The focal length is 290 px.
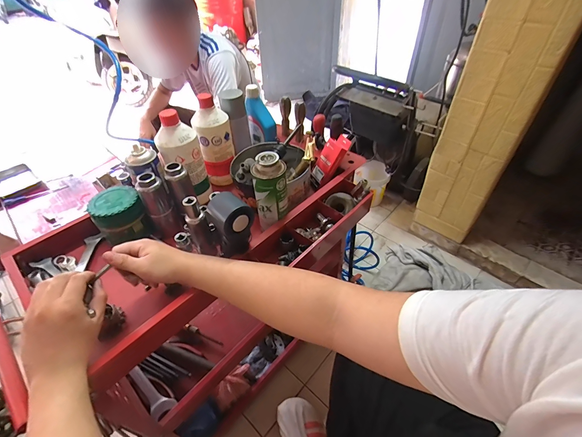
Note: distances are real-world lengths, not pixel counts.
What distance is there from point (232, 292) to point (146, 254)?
0.504 feet

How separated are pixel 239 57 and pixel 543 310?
140.3cm

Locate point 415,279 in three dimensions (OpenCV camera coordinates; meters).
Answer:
(0.536, 0.263, 1.249)

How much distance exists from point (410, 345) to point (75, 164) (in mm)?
2223

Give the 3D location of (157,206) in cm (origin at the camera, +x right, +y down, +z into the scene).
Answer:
(-27.6, -2.5, 59.8)

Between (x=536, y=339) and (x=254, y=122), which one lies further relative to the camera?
(x=254, y=122)

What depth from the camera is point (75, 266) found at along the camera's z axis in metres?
0.591

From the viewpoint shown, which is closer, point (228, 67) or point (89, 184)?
point (228, 67)

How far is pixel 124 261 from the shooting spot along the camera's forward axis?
1.477 ft

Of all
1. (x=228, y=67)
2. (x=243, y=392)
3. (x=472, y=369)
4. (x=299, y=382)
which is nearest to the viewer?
(x=472, y=369)

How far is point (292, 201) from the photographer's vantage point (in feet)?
2.195

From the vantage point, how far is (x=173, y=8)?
1119mm

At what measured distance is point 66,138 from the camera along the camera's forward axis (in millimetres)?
2152

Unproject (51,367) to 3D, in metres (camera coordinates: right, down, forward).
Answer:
(-0.288, 0.179, 0.350)

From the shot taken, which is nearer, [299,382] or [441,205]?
[299,382]

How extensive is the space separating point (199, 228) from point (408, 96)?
107.3 cm

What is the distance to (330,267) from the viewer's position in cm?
96.2

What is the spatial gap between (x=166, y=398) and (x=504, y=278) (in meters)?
1.472

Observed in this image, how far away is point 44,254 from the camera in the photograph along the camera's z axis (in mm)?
611

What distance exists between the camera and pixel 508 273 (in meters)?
1.349

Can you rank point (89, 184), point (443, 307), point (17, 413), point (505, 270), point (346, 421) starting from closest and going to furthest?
point (443, 307) → point (17, 413) → point (346, 421) → point (505, 270) → point (89, 184)

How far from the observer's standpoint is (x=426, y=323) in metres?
0.279

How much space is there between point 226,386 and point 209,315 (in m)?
0.261
